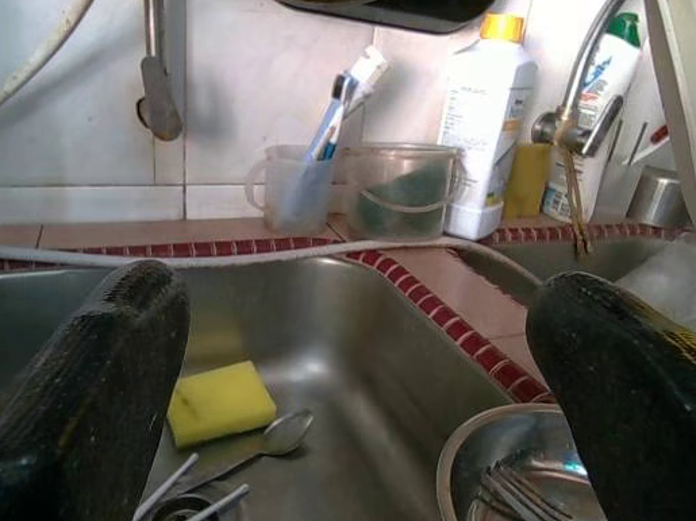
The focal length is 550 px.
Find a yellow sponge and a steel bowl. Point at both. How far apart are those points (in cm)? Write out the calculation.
Yellow sponge: pixel (219, 402), depth ~ 49.8 cm
Steel bowl: pixel (529, 436), depth ~ 27.8 cm
Difference in the image plane ~ 20.3 cm
Depth difference = 49.8 - 27.8 = 22.0 cm
Distance = sqrt(difference in the image plane**2 + depth difference**2) = sqrt(20.3**2 + 22.0**2) = 29.9 cm
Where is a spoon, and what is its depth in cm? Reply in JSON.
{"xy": [283, 437], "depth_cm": 49.3}
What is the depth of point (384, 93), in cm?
59.3
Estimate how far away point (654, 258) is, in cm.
67.7
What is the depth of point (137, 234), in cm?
51.8
